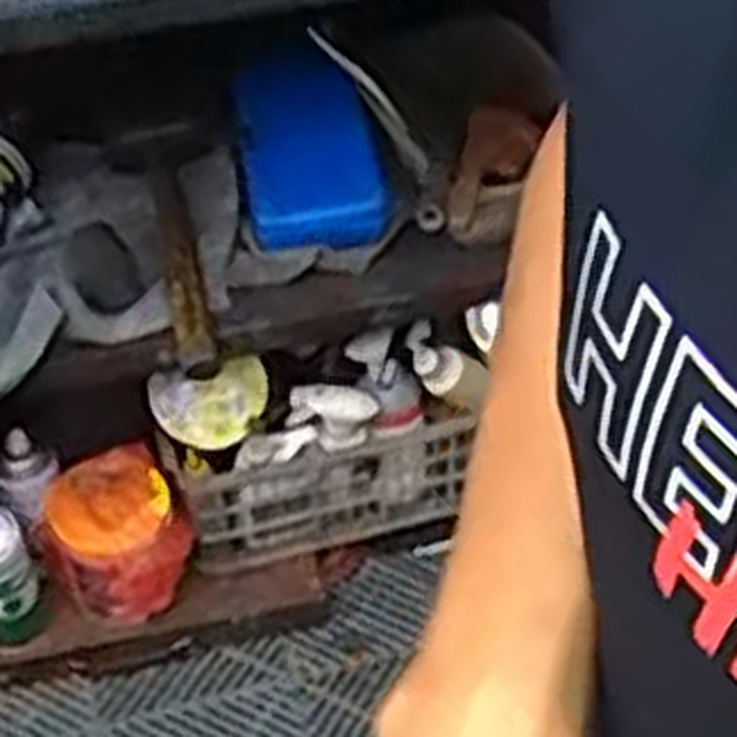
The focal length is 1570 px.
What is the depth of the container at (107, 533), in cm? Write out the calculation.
Opposite edges: (79, 462), (157, 615)
Real size: about 17.0 cm
Apparent size = sqrt((157 - 79)^2 + (615 - 462)^2) = 172 px
Depth = focal length * real size / apparent size = 1570 * 17.0 / 172 = 155.2 cm
